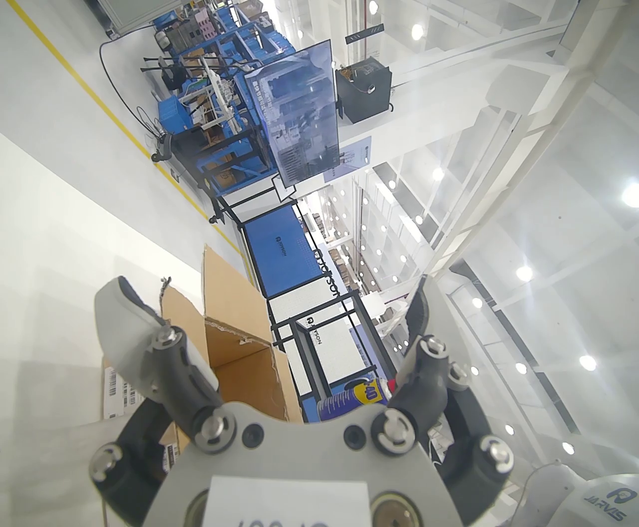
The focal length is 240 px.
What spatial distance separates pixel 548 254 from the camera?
6323 mm

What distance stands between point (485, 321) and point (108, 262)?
34.728 feet

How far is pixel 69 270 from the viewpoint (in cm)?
32.0

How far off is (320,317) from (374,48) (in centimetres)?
810.5

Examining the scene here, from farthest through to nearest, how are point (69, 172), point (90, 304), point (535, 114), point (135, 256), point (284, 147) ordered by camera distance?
point (535, 114)
point (284, 147)
point (69, 172)
point (135, 256)
point (90, 304)

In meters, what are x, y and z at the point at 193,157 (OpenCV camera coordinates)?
(-1.213, -1.201, 2.553)

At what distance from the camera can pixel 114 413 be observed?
0.966 feet

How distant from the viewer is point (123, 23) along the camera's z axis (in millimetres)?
2032

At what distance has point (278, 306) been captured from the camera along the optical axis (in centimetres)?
358.1

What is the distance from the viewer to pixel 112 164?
5.111 ft

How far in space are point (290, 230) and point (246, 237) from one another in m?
0.794

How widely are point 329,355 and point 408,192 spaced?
21.817 ft

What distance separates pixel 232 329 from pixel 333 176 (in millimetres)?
4056

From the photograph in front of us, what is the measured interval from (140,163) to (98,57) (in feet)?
3.375

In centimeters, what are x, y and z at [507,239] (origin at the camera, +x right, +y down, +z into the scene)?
(624.5, -86.7, 710.5)

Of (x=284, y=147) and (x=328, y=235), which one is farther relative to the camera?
(x=328, y=235)

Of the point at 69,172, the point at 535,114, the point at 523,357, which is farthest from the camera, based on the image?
the point at 523,357

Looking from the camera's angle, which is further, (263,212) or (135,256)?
(263,212)

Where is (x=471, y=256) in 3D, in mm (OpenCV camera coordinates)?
(6018, -423, 8511)

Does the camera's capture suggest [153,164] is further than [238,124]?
No

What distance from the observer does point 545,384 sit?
7.179 meters

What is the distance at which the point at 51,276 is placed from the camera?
0.955 feet

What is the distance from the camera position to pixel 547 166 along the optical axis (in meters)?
5.397
